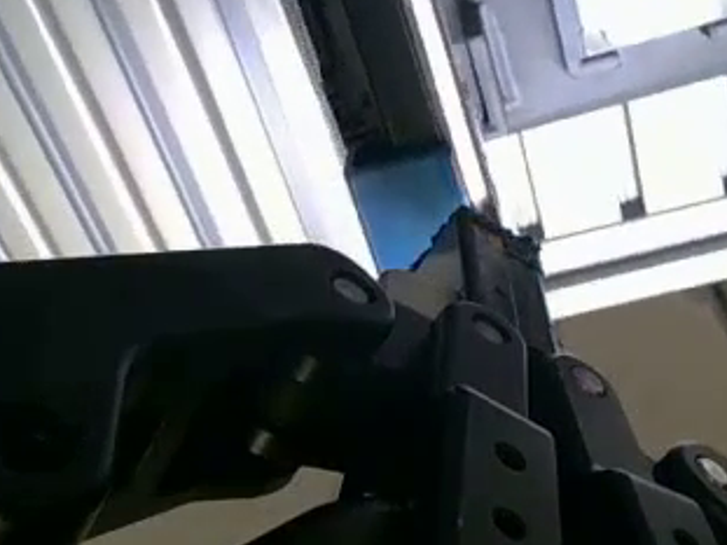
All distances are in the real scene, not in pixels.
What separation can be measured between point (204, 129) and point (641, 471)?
0.264 metres

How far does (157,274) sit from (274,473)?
0.085ft

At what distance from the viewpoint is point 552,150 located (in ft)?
1.107

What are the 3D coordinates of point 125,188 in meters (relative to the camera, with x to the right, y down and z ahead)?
(-0.088, -0.031, 0.357)

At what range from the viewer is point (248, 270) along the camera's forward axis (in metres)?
0.102

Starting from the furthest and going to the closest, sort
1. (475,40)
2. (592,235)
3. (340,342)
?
1. (592,235)
2. (475,40)
3. (340,342)

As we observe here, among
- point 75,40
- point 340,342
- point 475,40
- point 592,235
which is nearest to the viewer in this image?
point 340,342

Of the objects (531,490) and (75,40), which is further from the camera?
(75,40)

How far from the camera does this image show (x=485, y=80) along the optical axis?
0.312 metres

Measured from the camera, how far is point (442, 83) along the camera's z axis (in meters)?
0.173

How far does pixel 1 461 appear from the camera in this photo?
70mm

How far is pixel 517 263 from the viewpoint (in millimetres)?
147

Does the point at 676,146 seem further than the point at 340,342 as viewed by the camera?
Yes

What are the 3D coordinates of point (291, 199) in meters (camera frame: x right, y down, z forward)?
(-0.026, -0.027, 0.354)

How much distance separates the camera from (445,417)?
91 millimetres

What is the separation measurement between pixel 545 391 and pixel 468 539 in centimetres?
4.3

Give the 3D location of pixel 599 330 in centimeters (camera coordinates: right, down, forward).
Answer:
(33.6, 8.3, 127.9)

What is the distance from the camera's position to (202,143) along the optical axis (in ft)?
1.131

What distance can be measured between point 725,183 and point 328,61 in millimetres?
224

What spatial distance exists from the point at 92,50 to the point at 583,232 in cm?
18.9

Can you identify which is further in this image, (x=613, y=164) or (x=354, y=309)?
(x=613, y=164)

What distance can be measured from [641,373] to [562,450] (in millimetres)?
1268

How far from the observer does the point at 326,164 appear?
1.135 feet
